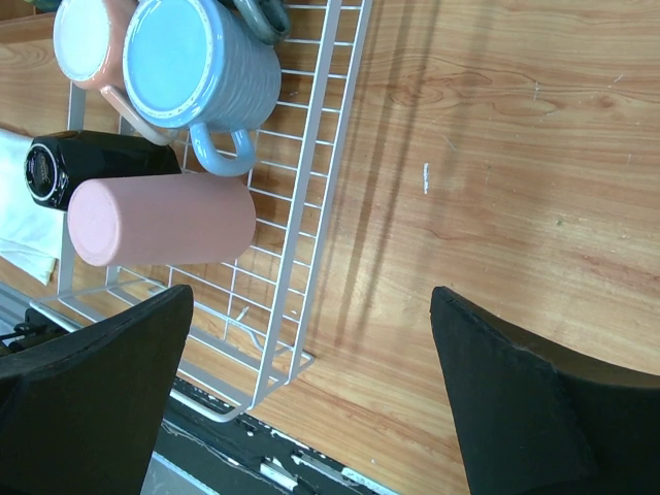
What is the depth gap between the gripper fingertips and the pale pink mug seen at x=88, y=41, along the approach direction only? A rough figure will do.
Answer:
The gripper's remaining advance to be level with the pale pink mug seen at x=88, y=41 is 0.25 m.
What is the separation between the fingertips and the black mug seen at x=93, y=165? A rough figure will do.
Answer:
The black mug seen at x=93, y=165 sits 0.27 m from the gripper's fingertips.
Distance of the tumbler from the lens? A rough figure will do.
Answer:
Seen from the camera, the tumbler lies at a depth of 0.29 m.
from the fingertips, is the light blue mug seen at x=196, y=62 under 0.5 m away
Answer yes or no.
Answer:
yes
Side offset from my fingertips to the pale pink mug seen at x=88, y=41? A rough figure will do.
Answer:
The arm's lateral step to align the jaws with the pale pink mug seen at x=88, y=41 is 0.18 m left.
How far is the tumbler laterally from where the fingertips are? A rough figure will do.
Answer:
The lateral move that lines the hand up with the tumbler is 0.11 m left.
